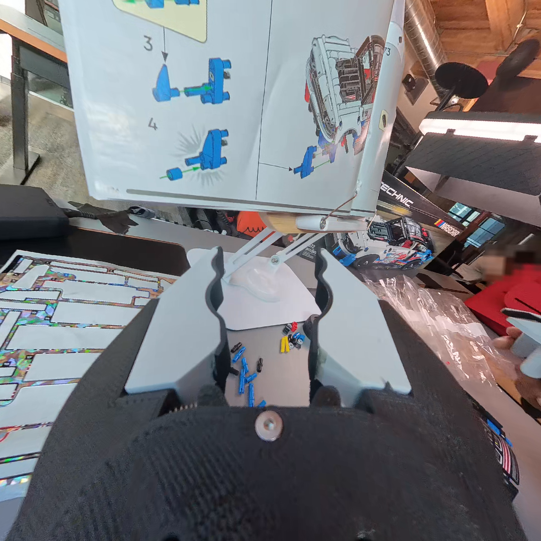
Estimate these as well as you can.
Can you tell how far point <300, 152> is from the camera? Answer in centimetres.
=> 16.3 cm
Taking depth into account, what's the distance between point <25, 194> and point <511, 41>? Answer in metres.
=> 5.243 m
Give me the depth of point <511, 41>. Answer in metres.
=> 2.964 m
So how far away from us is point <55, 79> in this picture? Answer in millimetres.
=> 995 mm
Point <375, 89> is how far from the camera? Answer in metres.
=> 0.217 m
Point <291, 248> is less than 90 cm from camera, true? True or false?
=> True
